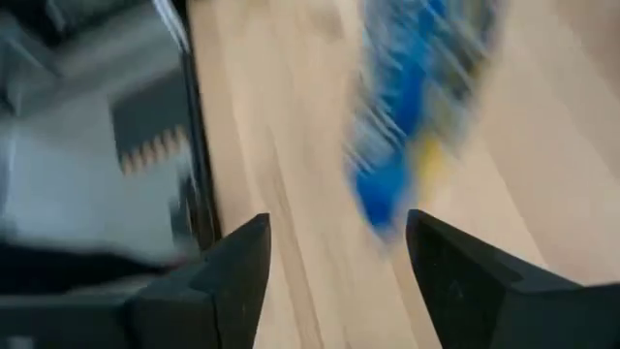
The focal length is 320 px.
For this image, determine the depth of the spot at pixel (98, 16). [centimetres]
58.7 cm

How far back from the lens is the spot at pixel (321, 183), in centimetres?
38.8 cm

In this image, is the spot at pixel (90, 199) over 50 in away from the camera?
No

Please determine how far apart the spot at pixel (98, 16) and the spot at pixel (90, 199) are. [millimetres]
356 mm

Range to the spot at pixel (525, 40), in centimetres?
37.6 cm

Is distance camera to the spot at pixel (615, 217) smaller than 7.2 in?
No

